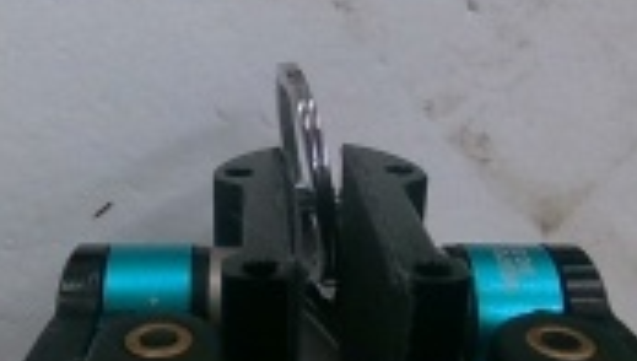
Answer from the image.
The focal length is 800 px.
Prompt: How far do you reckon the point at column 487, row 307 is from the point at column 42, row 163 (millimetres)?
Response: Roughly 69 mm

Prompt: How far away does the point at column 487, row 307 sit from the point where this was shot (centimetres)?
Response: Roughly 8.4 cm

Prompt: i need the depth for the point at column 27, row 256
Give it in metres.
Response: Roughly 0.109 m

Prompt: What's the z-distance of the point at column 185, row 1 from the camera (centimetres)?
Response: Roughly 13.8 cm

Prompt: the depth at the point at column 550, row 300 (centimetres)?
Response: Roughly 8.5 cm

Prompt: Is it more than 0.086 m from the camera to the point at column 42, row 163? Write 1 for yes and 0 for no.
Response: 1

